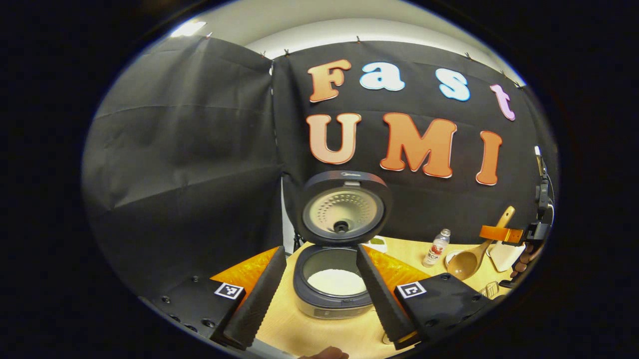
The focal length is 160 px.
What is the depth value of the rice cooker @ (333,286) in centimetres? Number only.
37.6
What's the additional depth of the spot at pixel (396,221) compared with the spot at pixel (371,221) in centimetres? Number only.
33.1
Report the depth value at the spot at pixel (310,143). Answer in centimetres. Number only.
92.5
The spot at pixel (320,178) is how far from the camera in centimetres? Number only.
33.4
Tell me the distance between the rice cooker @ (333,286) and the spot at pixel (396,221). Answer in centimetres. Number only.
51.2
